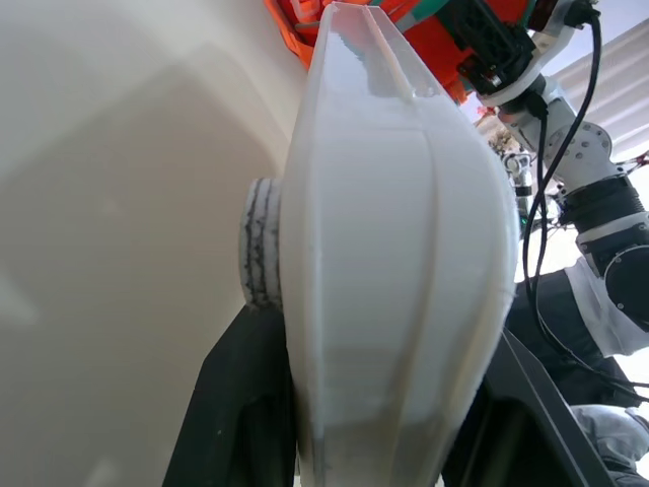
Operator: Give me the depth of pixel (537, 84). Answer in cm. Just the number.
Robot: 32.2
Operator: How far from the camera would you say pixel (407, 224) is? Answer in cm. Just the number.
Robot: 5.4
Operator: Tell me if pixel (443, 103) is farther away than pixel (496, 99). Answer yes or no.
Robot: No
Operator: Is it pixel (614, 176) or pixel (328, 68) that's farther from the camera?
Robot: pixel (614, 176)
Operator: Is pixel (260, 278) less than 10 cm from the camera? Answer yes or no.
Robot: Yes
